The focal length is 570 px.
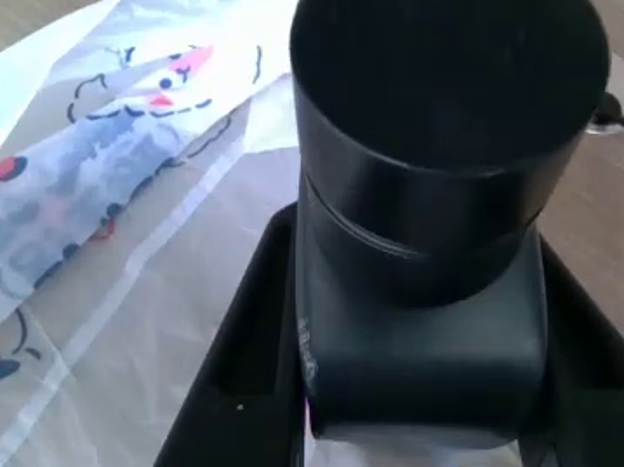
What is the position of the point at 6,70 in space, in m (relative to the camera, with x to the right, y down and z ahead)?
(-0.123, -0.066, 0.236)

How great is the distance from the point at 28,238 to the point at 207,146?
0.097 m

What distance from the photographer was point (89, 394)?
10.24 inches

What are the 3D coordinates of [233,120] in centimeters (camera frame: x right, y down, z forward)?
(-4.2, -6.1, 30.9)

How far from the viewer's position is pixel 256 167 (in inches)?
11.84

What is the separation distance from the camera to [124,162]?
28.9 centimetres

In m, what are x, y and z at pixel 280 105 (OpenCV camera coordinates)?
(-0.017, -0.069, 0.308)

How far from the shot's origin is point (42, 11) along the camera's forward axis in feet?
1.012

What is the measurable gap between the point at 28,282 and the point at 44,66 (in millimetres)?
99

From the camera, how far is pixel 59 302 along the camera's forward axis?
27.4 cm

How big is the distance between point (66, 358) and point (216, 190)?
10.7cm

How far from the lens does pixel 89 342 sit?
268 millimetres

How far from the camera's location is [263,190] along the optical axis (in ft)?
0.969

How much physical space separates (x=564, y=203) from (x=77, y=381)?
24.7cm

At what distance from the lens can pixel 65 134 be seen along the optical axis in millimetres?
263

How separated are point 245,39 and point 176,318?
138mm

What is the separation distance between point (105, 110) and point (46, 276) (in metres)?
0.084

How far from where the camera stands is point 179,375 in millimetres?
262
